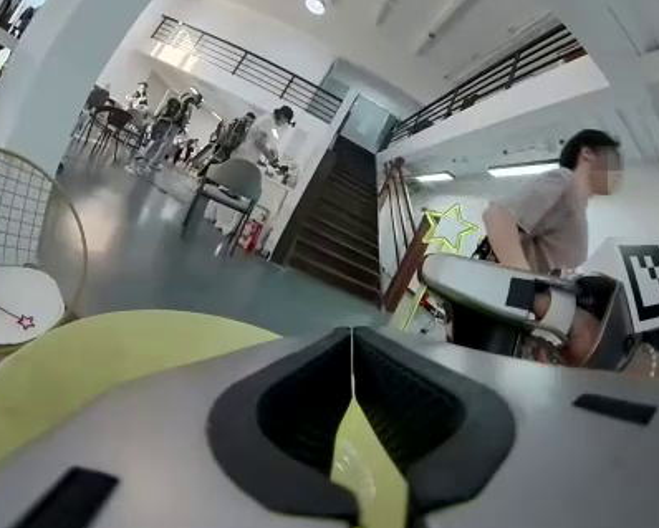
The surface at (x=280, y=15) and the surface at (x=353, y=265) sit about 6.9 metres from each other.
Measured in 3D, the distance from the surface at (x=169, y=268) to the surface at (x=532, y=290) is 1.7 metres.
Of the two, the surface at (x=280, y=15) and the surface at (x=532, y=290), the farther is the surface at (x=280, y=15).
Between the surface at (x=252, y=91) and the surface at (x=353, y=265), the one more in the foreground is the surface at (x=353, y=265).
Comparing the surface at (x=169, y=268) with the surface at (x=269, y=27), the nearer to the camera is the surface at (x=169, y=268).
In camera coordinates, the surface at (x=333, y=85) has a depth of 5.8 metres.
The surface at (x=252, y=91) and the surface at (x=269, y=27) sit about 2.0 metres from each other.
